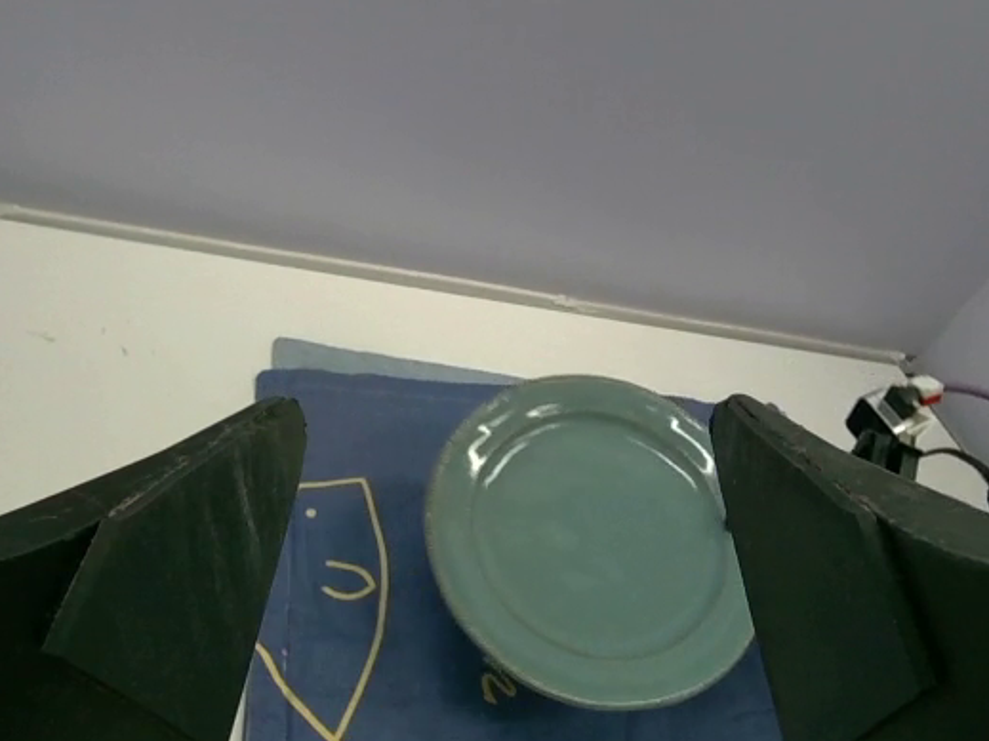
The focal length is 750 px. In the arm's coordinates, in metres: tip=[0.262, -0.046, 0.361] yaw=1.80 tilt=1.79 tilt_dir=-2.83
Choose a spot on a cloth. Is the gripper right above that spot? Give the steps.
Cloth: pixel (368, 679)
Going straight down, the gripper lands: below the picture
Offset right in the picture ≈ 0.027 m
Offset up in the picture ≈ 0.113 m
Picture right, in the arm's axes = (cos(yaw), sin(yaw)) = (cos(1.80), sin(1.80)) = (-0.227, 0.974)
Picture up, in the arm's axes = (-sin(yaw), cos(yaw)) = (-0.974, -0.227)
Move = offset right · picture right + offset up · picture up = 0.027 · (-0.227, 0.974) + 0.113 · (-0.974, -0.227) = (-0.116, 0.001) m
Goal = tip + move = (0.262, -0.046) + (-0.116, 0.001) = (0.146, -0.045) m
Distance to move = √((-0.116)² + 0.001²) = 0.116 m
Lined up (within 0.02 m)? 0.116 ≥ 0.02, so no
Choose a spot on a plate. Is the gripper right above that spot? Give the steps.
Plate: pixel (580, 545)
Going straight down, the gripper lands: below the picture
Offset right in the picture ≈ 0.132 m
Offset up in the picture ≈ 0.177 m
Picture right, in the arm's axes = (cos(yaw), sin(yaw)) = (cos(1.80), sin(1.80)) = (-0.227, 0.974)
Picture up, in the arm's axes = (-sin(yaw), cos(yaw)) = (-0.974, -0.227)
Move = offset right · picture right + offset up · picture up = 0.132 · (-0.227, 0.974) + 0.177 · (-0.974, -0.227) = (-0.202, 0.088) m
Goal = tip + move = (0.262, -0.046) + (-0.202, 0.088) = (0.060, 0.042) m
Distance to move = √((-0.202)² + 0.088²) = 0.220 m
Lined up (within 0.02 m)? 0.220 ≥ 0.02, so no
